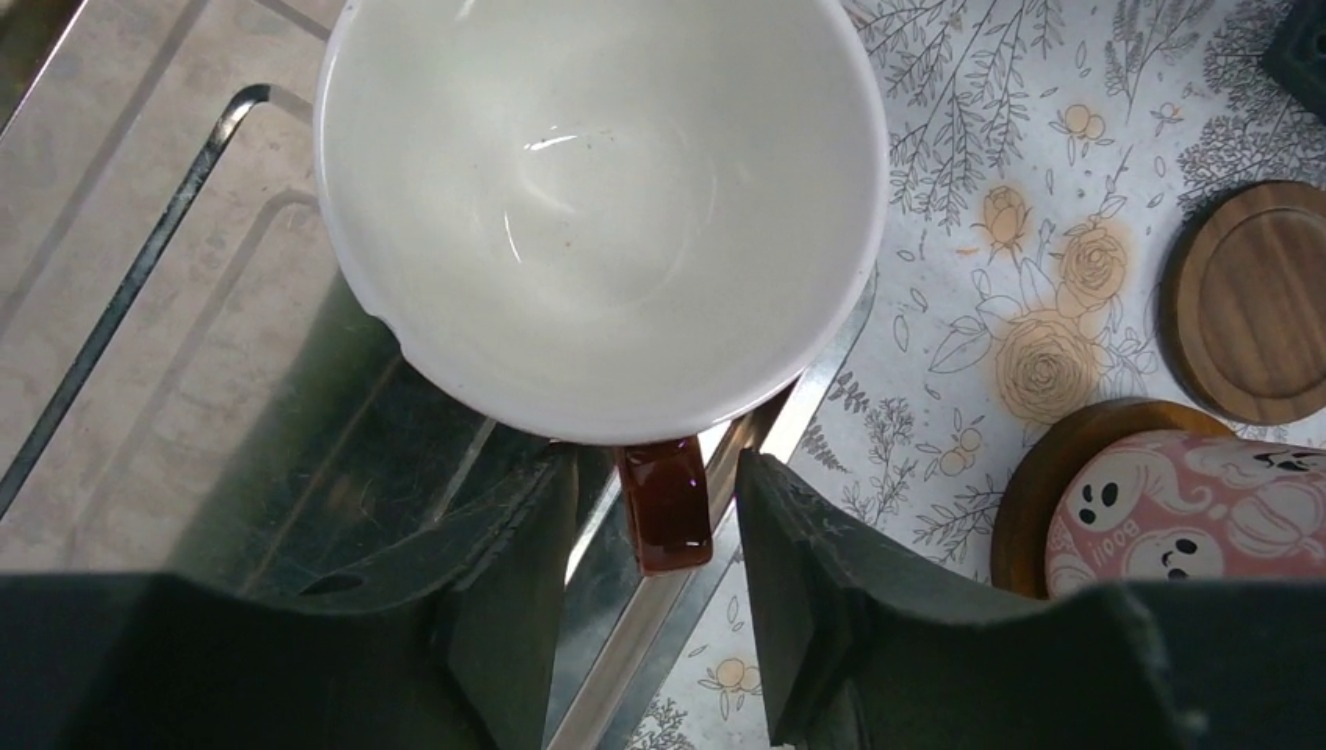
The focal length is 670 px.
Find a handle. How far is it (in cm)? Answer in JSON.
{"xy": [660, 467], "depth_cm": 14.5}
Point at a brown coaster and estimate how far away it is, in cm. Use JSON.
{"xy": [1245, 274], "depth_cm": 24.2}
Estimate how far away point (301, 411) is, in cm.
20.0
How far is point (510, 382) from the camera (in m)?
0.134
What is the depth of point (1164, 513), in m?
0.189
